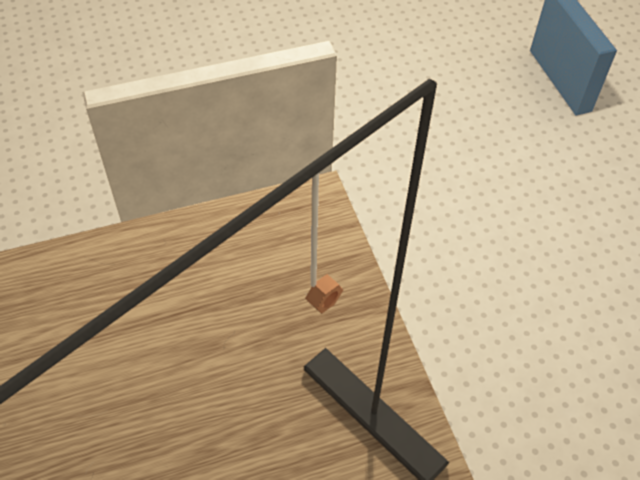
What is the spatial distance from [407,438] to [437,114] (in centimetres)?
154.5

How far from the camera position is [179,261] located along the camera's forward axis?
0.340 m

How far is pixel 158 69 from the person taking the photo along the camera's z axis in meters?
2.249

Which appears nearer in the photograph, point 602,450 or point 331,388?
point 331,388

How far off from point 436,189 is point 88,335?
5.718 ft

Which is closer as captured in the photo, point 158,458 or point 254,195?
point 158,458

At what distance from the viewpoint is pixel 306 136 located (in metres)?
1.533

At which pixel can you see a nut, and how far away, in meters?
(324, 294), 0.455 meters

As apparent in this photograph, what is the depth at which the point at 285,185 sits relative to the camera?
0.365 m

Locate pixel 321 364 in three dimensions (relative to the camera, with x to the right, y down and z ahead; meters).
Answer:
(0.001, 0.120, 0.773)

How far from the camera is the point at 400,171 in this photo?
204.5 centimetres

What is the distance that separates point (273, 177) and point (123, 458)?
93.3 centimetres

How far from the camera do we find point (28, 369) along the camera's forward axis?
0.310 metres

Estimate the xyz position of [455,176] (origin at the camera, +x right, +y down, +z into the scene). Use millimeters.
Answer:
(345, -162, 2038)

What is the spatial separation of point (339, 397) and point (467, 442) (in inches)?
37.57

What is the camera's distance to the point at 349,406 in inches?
29.44

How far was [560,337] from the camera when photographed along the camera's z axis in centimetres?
177.1
